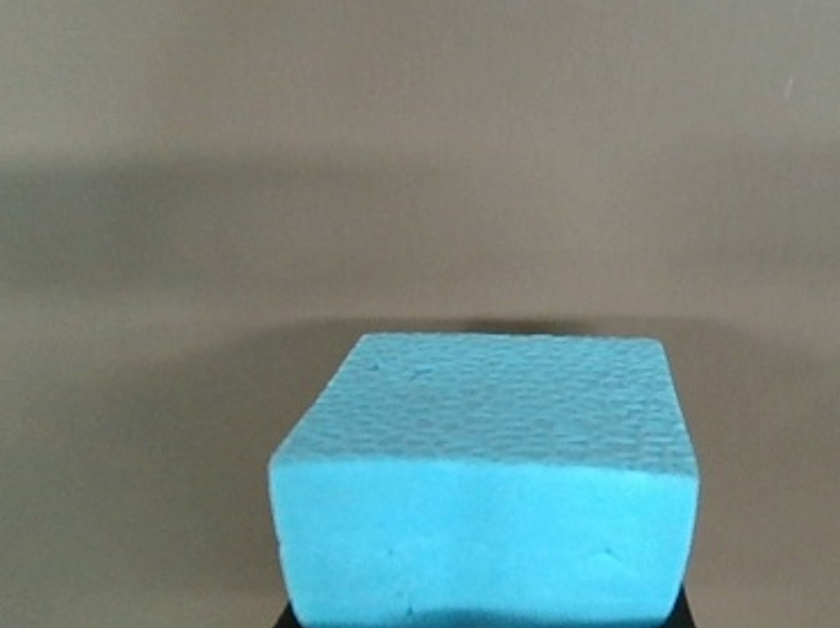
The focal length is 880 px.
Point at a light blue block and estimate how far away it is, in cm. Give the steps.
Position in the image: (486, 490)
Opposite edges: (283, 569), (684, 569)
Apparent size = 684 - 283 = 401 px
Actual size: about 5.7 cm
Depth = focal length * actual size / apparent size = 880 * 5.7 / 401 = 12.5 cm
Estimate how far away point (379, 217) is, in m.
0.200
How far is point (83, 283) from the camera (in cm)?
20.6
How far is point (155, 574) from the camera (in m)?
0.229
